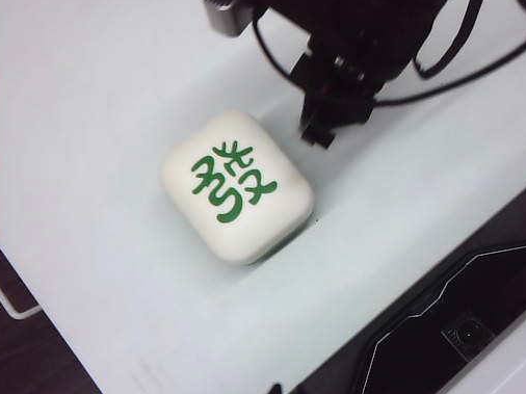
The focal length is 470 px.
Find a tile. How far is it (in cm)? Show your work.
Position in the image: (237, 185)
Edge pixels: (194, 134), (280, 242)
Apparent size = √((280 - 194)² + (242 - 134)²) = 138 px
Real size ≈ 10.6 cm
Depth = focal length · real size / apparent size = 470 · 10.6 / 138 = 36.1 cm
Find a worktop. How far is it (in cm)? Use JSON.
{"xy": [116, 67], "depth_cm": 43.7}
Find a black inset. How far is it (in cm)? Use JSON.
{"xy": [458, 348], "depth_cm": 91.0}
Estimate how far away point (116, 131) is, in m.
0.423
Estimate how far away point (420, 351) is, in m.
0.934
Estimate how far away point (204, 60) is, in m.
0.439
